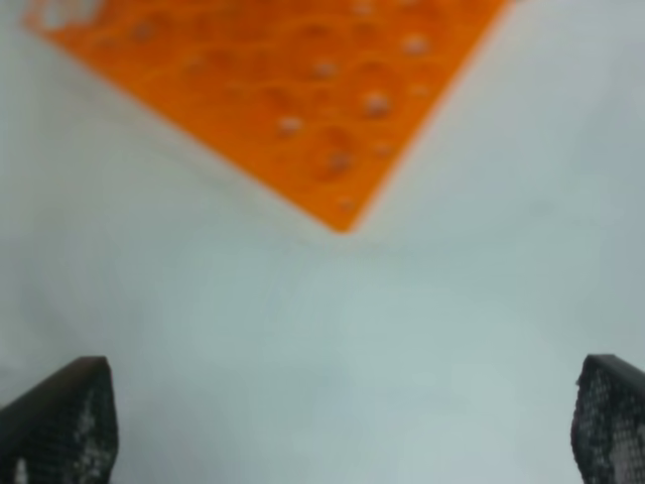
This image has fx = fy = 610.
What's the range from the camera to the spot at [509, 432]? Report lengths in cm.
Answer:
35.5 cm from the camera.
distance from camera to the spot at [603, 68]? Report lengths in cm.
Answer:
The spot at [603, 68] sits about 33.7 cm away.
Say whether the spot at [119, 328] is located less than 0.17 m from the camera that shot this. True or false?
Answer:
False.
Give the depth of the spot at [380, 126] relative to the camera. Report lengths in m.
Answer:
Somewhere near 0.323 m.
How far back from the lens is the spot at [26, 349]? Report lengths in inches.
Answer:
Close to 15.1 in.
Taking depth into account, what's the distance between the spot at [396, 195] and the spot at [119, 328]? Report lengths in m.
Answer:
It comes to 0.190 m.
